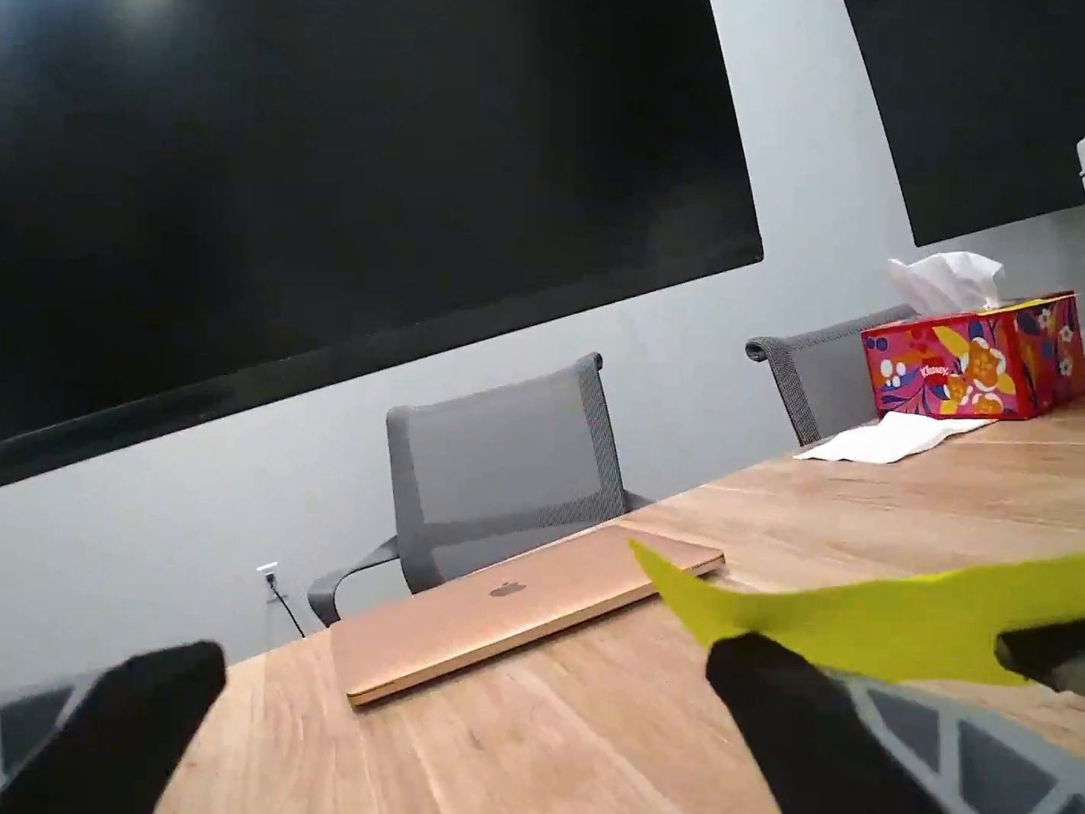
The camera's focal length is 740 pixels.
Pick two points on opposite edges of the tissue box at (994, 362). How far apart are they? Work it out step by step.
True span ≈ 24.6 cm
Edges: (872, 384), (1082, 348)
Apparent span = sqrt((1082 - 872)^2 + (384 - 348)^2) = 213 px
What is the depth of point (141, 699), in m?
0.087
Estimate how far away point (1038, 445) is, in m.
0.626
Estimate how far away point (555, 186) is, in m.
0.320
